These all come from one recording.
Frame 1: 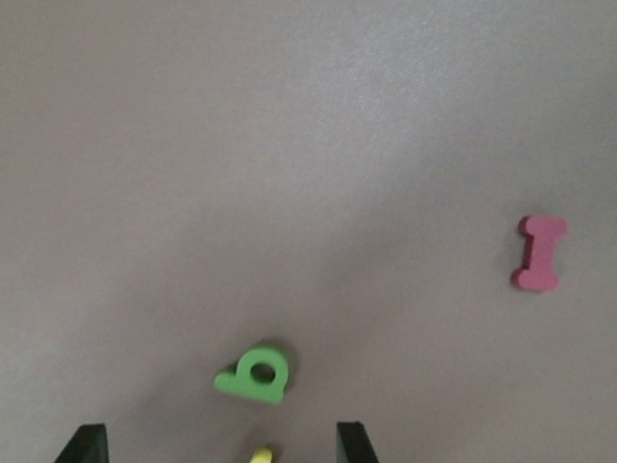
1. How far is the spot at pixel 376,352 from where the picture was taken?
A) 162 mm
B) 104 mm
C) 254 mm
C) 254 mm
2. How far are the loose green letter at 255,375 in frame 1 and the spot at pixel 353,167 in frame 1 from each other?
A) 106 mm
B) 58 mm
A) 106 mm
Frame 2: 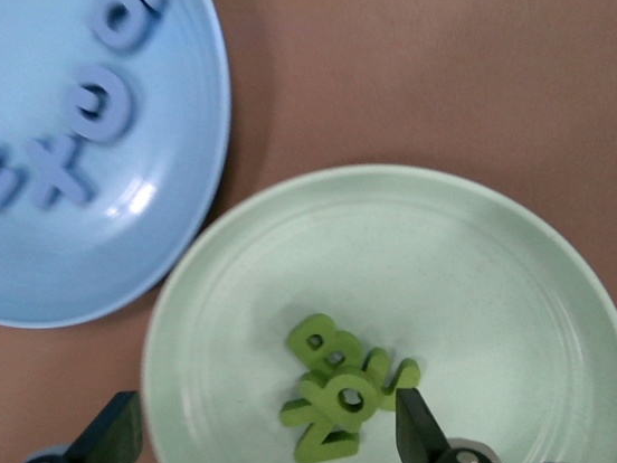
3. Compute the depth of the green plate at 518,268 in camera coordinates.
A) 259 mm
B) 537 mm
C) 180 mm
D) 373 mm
C) 180 mm
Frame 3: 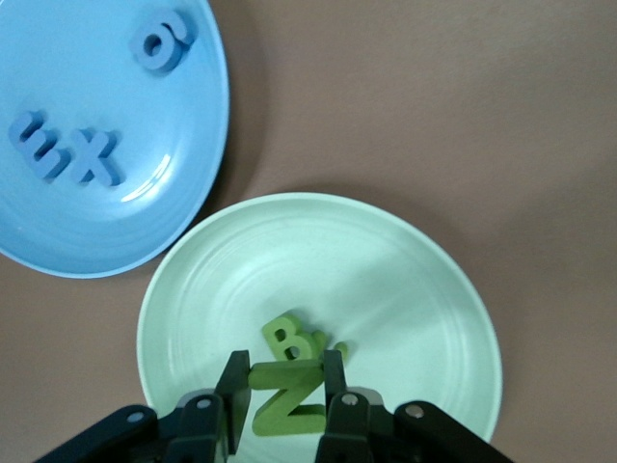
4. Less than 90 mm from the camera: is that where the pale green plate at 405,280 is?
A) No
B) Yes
A) No
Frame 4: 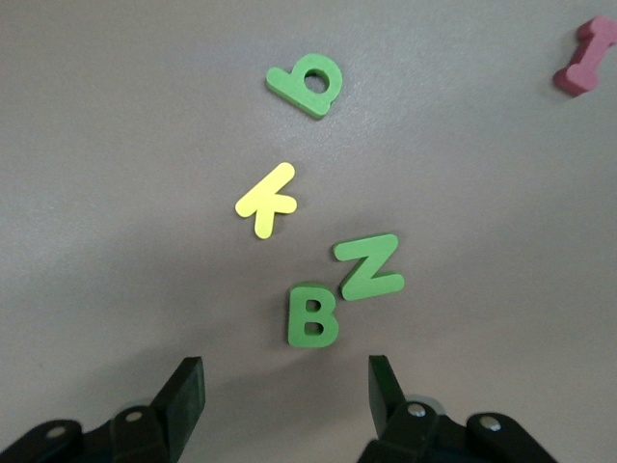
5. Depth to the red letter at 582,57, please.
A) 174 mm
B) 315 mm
A) 174 mm
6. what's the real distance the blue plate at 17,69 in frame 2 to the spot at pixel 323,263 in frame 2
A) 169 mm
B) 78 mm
A) 169 mm
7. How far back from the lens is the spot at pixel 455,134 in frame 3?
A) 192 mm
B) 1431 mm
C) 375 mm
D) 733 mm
A) 192 mm
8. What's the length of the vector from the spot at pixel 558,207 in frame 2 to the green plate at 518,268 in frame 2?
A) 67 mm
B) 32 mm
B) 32 mm
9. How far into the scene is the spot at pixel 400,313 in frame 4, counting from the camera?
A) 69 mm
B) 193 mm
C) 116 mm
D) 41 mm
B) 193 mm
